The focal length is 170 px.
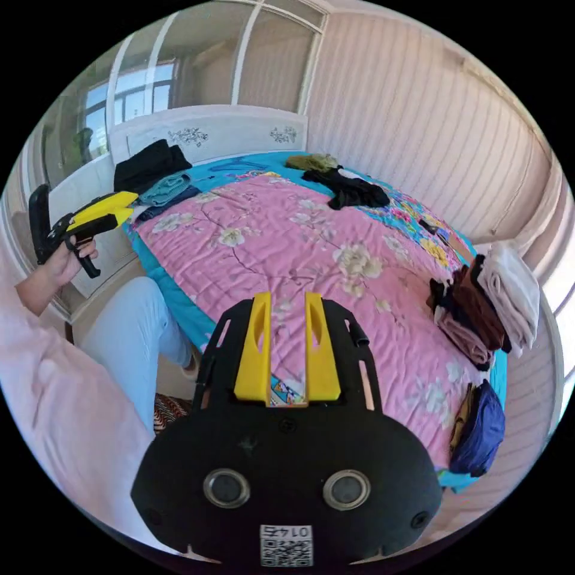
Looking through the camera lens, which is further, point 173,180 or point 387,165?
point 387,165

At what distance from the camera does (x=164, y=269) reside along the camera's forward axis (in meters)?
0.425

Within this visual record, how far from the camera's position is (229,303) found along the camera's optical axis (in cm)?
37.6

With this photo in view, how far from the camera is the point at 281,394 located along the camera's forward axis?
0.297 metres

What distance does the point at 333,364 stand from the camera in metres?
0.069

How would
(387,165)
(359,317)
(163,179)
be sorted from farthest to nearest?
(387,165), (163,179), (359,317)

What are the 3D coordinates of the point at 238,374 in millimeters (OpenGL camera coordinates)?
(-22, -35, -65)

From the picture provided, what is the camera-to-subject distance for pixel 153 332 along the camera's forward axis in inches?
12.92

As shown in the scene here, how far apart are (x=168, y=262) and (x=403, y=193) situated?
198.6 centimetres

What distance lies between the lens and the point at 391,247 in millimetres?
601

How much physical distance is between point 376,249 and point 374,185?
557 millimetres

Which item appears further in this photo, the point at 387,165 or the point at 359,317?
the point at 387,165

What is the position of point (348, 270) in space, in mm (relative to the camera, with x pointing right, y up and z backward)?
(184, 67, -493)

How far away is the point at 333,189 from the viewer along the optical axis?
0.867 m

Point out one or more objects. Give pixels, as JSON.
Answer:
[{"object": "white headboard", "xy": [239, 129]}, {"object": "black tapered pants", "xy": [150, 165]}]

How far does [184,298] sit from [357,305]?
447mm

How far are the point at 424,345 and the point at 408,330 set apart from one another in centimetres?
6.7

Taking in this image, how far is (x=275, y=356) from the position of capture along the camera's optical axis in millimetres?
323
